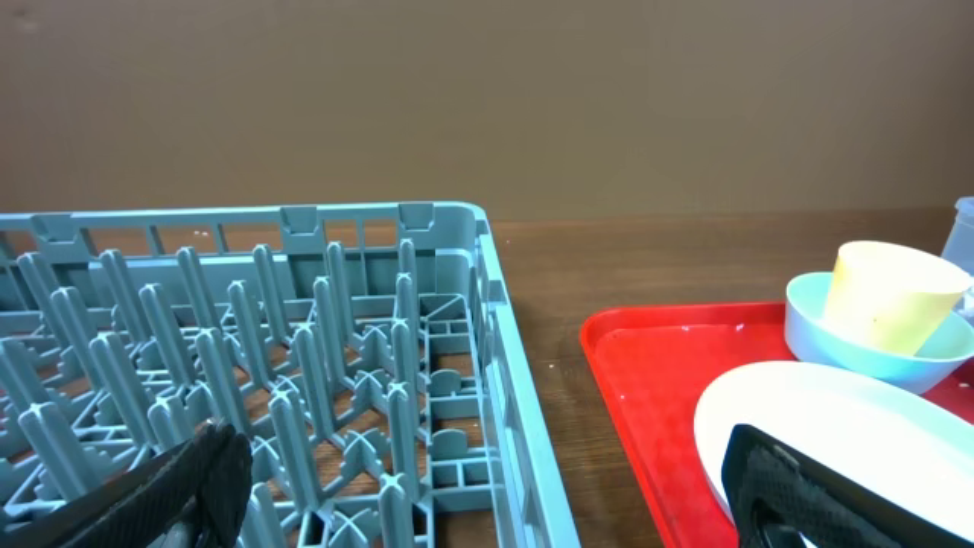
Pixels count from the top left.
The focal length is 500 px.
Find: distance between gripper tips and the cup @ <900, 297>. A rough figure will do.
359 mm.

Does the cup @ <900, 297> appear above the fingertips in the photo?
Yes.

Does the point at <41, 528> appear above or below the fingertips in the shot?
Below.

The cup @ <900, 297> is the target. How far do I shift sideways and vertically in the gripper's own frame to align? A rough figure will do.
274 mm right and 84 mm down.

